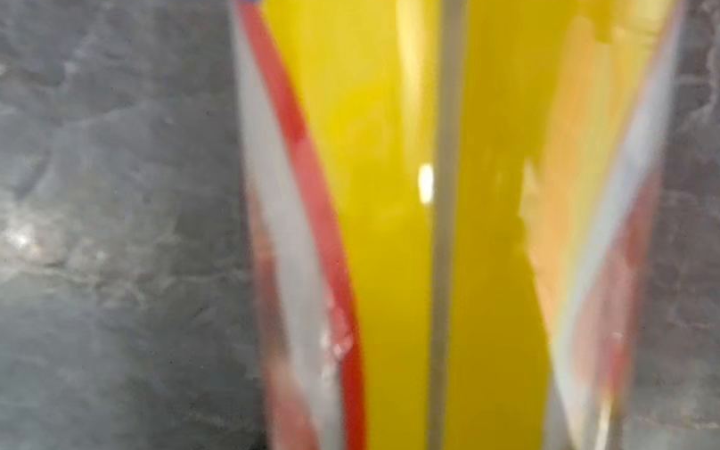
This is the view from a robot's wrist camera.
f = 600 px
<question>So how far away from us is point (678, 189) in this picture, in meters?</question>
<answer>0.089</answer>
<question>Give the depth of point (257, 391) relative to the camera. Answer in meters.</question>
<answer>0.099</answer>
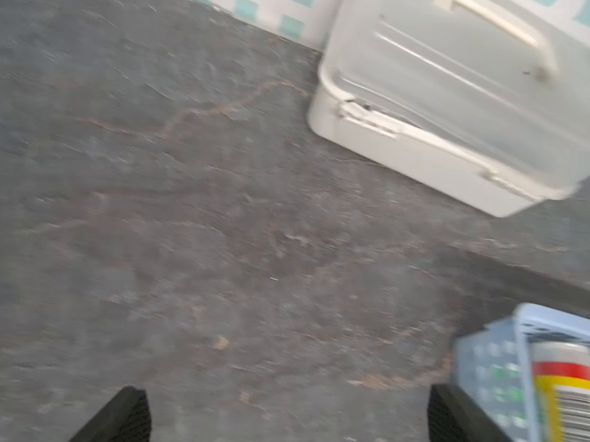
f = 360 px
<question>So how far away from us is point (153, 296) in this picture, in meters?</question>
<answer>0.278</answer>
<question>Give the depth of point (285, 200) relative to the camera. Answer in meters.</question>
<answer>0.346</answer>
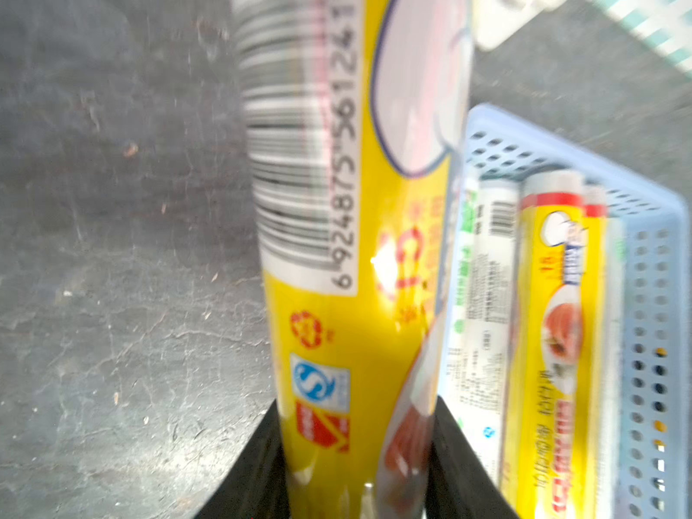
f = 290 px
<question>So how far away from us is point (650, 278) in this picture, in meters?</question>
<answer>0.277</answer>
<question>Give the depth of point (82, 354) relative to the camera. Answer in meters.</question>
<answer>0.180</answer>
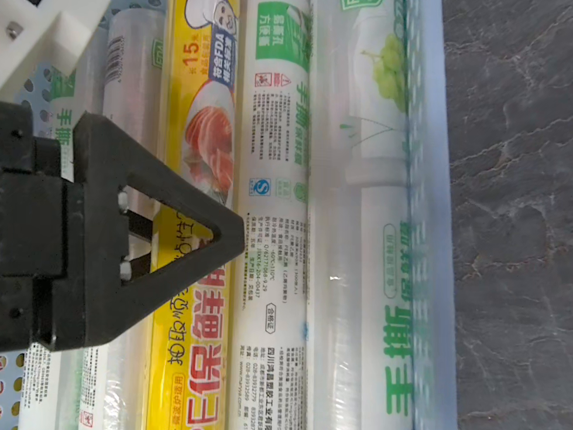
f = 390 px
<question>So how far away from us is point (479, 274) in this picture, in meters?</question>
<answer>0.223</answer>
<question>Give the depth of point (330, 70) relative to the camera. Answer in meters.</question>
<answer>0.214</answer>
